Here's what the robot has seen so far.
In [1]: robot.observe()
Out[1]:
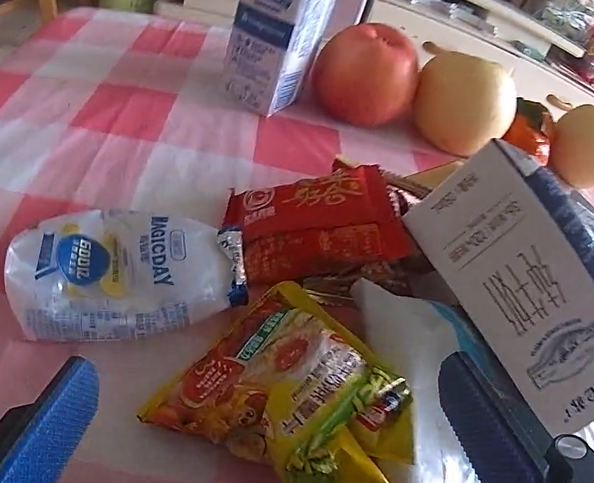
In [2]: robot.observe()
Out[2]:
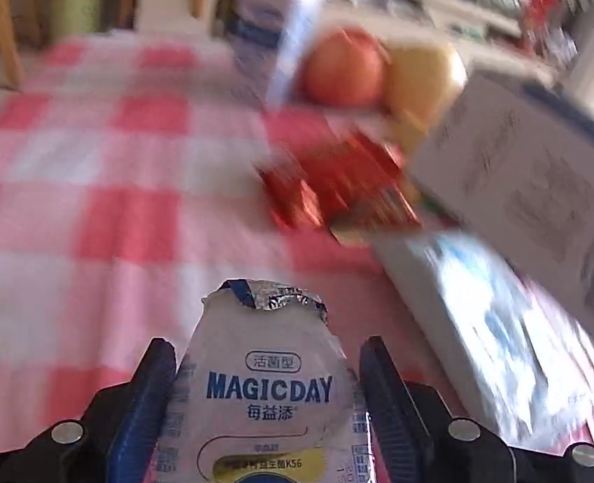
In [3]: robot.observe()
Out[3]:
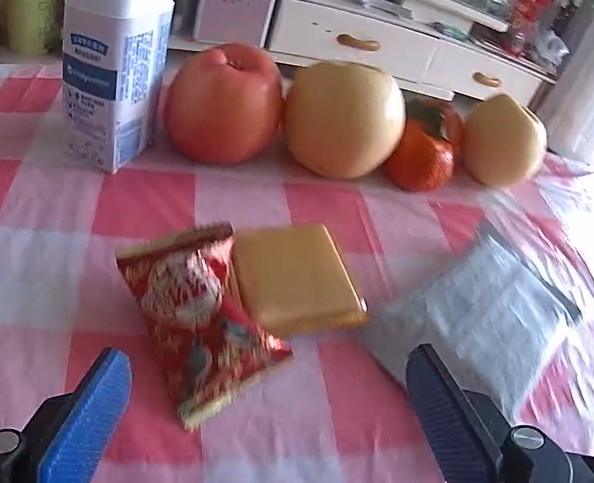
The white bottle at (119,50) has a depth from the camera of 18.1 centimetres.
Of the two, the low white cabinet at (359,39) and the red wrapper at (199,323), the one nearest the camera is the red wrapper.
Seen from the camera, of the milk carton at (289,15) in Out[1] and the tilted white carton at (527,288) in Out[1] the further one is the milk carton.
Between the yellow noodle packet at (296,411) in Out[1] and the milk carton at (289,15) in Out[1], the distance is 20.6 centimetres.
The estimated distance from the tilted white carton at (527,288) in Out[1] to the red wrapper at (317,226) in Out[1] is 9.2 centimetres.
